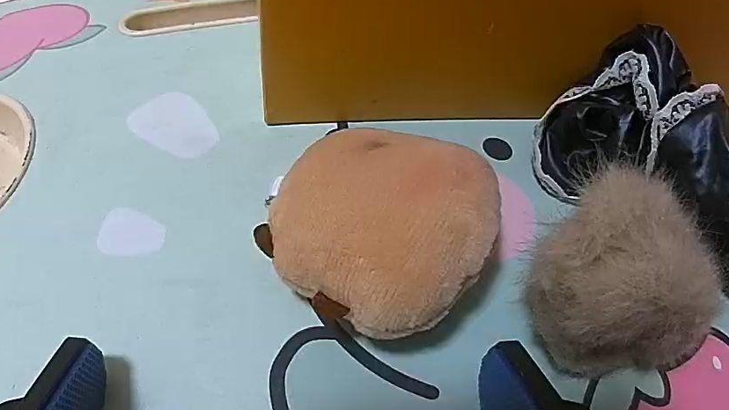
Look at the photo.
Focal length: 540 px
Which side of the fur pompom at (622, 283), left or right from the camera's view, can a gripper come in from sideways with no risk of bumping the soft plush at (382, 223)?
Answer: right
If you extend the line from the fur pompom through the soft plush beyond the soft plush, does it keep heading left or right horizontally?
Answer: left
